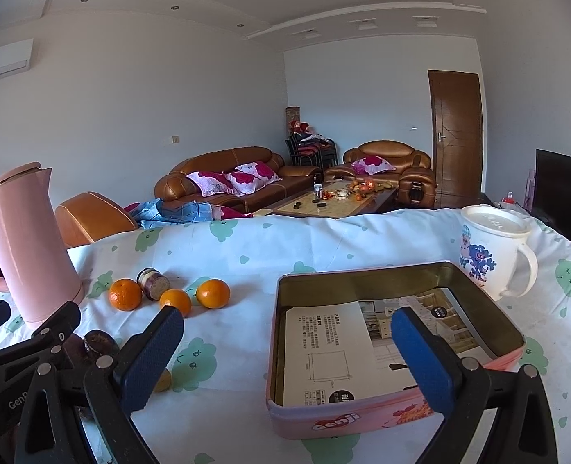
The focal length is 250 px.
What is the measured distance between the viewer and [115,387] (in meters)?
0.052

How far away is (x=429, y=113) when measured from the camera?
10.640ft

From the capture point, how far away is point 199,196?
88.56 inches

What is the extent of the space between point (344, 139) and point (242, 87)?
1.934 metres

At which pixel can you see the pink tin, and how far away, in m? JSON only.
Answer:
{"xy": [349, 419], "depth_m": 0.117}

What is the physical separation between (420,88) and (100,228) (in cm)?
442.8

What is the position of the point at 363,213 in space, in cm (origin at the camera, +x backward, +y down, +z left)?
(-156.9, -12.1, -50.3)

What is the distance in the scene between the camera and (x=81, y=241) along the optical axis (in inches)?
38.33

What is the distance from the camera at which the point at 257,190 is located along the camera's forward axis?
2.676 meters

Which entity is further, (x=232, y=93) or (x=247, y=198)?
(x=232, y=93)

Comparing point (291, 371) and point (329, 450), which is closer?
point (329, 450)

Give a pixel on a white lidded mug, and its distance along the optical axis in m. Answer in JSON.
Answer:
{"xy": [492, 255], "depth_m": 0.202}

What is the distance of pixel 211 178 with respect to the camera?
2.379 metres

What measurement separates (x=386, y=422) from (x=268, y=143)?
4.228 meters

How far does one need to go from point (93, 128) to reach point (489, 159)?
16.969ft

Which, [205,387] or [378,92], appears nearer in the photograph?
[205,387]

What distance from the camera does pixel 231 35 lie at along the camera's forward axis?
292.1 cm

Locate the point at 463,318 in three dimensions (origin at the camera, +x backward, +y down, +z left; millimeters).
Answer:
(-206, 90, -187)

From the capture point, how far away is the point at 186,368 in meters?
0.193
